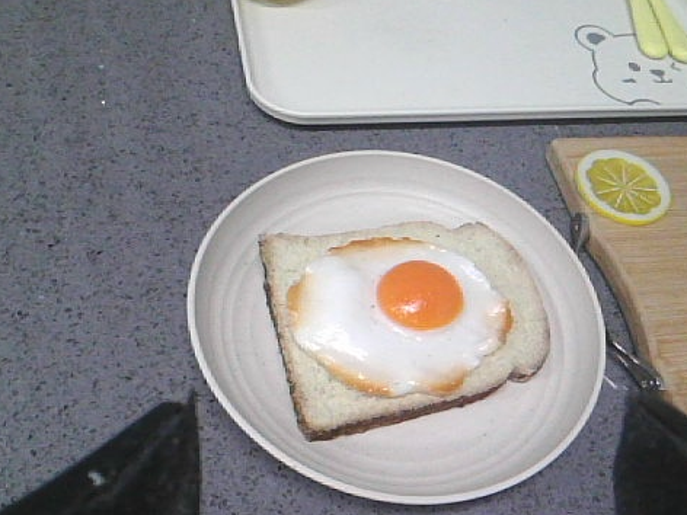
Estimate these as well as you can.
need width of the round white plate roughly 19.4 centimeters
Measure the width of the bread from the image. roughly 13.3 centimeters
